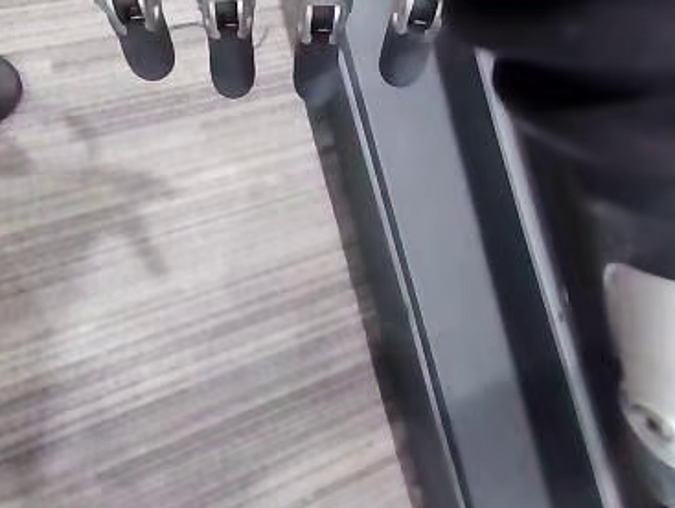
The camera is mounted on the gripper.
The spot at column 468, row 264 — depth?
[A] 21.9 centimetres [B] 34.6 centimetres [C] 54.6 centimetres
C

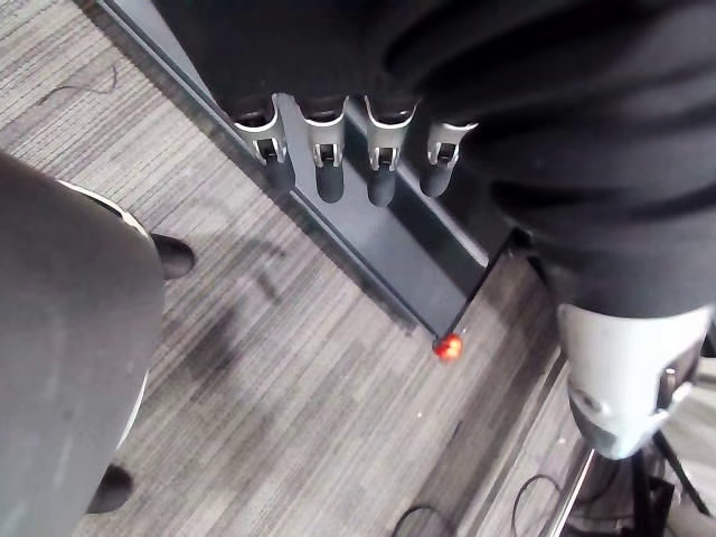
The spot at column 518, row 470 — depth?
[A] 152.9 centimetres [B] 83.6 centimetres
B

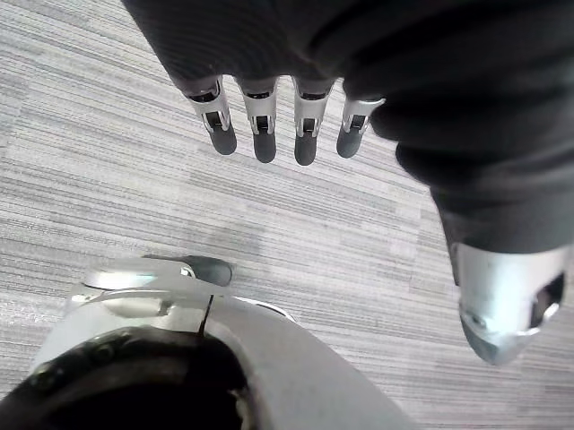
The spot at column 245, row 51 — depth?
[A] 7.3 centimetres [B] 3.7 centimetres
A

